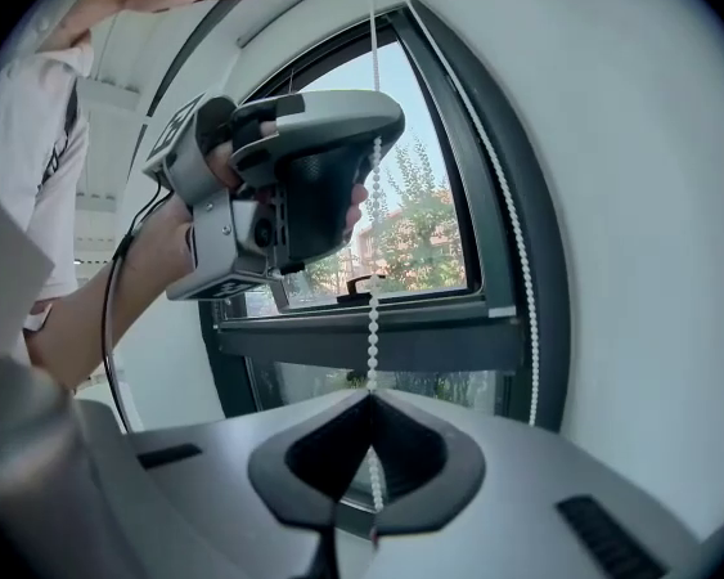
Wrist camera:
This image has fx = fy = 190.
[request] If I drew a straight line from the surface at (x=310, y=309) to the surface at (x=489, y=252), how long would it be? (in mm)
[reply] 579 mm
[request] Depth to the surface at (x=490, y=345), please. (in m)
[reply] 0.213 m
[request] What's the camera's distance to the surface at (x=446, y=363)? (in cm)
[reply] 23.9 cm
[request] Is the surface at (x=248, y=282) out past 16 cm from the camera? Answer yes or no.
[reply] no
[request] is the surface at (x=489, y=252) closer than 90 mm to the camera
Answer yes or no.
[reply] no
